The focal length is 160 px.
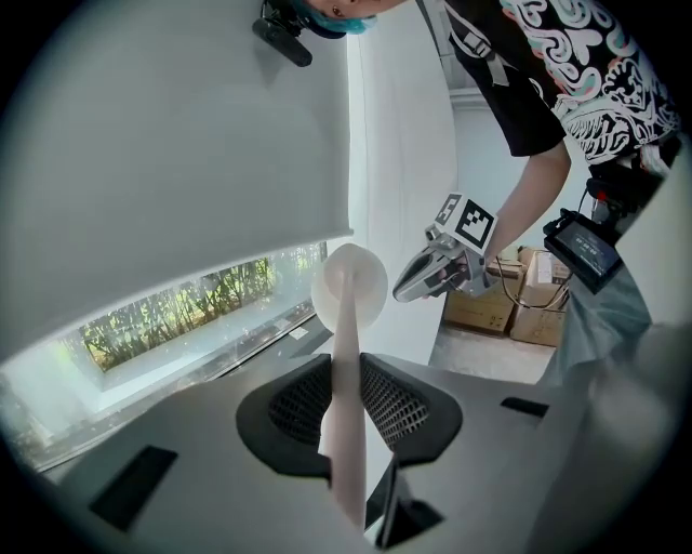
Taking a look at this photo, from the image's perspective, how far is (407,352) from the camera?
0.45 metres

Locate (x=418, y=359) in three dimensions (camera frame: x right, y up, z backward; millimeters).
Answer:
(213, -248, -427)

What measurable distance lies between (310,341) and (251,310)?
19.1cm

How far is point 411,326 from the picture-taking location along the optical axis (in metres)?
0.45

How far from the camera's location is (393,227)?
1.302 ft

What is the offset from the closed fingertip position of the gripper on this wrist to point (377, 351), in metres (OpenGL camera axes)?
(0.091, -0.187, -0.377)

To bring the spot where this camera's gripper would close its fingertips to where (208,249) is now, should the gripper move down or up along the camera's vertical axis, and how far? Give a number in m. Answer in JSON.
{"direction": "up", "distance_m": 0.087}

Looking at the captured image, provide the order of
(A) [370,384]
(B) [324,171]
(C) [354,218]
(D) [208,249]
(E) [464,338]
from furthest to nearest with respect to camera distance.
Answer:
(E) [464,338] → (C) [354,218] → (B) [324,171] → (D) [208,249] → (A) [370,384]

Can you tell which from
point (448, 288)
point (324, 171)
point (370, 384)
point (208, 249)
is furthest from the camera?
point (324, 171)

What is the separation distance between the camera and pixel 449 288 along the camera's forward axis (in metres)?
0.25

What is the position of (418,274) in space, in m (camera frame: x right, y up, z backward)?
(0.118, 0.002, -0.253)

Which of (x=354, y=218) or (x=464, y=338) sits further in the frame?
(x=464, y=338)

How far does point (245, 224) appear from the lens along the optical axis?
0.21 m

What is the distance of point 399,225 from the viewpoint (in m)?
0.39

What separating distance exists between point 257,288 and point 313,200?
0.29 meters

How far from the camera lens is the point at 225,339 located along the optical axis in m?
0.36

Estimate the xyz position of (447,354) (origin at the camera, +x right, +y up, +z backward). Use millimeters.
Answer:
(666, -523, -923)

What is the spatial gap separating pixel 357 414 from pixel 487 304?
4.439ft

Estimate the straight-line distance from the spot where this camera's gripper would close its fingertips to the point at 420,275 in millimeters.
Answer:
186

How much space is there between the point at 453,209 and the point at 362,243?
27.3 centimetres

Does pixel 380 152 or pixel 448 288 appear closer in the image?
pixel 448 288

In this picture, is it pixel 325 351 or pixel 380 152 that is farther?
pixel 325 351

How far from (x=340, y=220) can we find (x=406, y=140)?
10.11 inches

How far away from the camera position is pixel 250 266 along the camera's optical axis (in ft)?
1.34

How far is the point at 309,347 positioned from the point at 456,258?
396 mm

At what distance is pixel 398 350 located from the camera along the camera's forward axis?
1.533ft

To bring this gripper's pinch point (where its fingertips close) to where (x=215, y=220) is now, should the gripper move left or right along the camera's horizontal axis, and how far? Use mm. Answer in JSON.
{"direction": "left", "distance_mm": 177}
